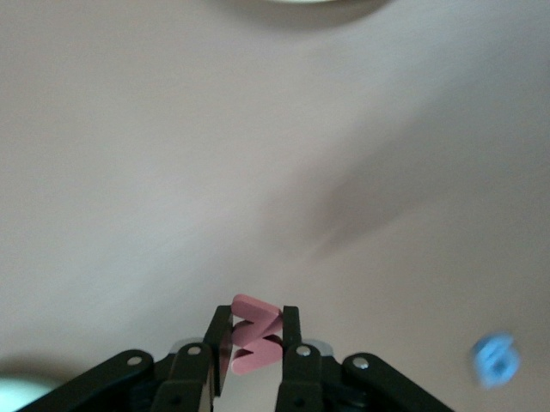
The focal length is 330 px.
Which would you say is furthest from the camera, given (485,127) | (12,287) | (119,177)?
(12,287)

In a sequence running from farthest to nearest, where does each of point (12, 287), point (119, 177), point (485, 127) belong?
point (12, 287) > point (119, 177) > point (485, 127)

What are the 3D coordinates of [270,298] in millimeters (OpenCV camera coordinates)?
(-6, 68, 254)

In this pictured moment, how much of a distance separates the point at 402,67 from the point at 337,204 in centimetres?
10.0

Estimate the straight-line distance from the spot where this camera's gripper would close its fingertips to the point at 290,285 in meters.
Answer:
0.089

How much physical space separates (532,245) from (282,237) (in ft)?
0.582

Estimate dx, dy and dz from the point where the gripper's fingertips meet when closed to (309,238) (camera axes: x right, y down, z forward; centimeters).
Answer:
(3.4, -4.1, 7.9)

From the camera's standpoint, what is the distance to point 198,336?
26.4 cm

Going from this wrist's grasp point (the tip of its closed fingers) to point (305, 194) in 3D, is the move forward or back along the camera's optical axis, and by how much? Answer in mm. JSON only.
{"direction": "forward", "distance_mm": 73}

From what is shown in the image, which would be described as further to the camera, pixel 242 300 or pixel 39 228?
pixel 39 228

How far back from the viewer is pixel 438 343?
252 mm

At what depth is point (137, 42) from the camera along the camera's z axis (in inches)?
8.85

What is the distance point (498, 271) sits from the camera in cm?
23.9

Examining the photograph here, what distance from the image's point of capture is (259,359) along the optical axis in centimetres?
15.3

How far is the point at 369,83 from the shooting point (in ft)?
0.724

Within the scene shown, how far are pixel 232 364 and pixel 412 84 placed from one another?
20.1 cm

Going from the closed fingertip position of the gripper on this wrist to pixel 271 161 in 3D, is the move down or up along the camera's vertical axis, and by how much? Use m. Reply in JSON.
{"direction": "up", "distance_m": 0.096}

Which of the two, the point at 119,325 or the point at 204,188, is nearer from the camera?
the point at 204,188

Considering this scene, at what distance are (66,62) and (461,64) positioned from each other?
268 millimetres

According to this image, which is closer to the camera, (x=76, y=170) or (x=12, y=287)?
(x=76, y=170)

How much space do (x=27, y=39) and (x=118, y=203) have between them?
0.127 metres

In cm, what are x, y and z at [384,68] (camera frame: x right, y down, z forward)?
(7.0, -9.3, 21.8)

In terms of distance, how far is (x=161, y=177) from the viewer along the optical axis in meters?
0.241

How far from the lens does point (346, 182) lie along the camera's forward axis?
0.234 m

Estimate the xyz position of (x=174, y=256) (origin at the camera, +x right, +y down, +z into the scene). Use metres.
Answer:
(-0.078, 0.035, 0.252)

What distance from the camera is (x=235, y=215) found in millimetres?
243

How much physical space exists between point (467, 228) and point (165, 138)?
22.4 cm
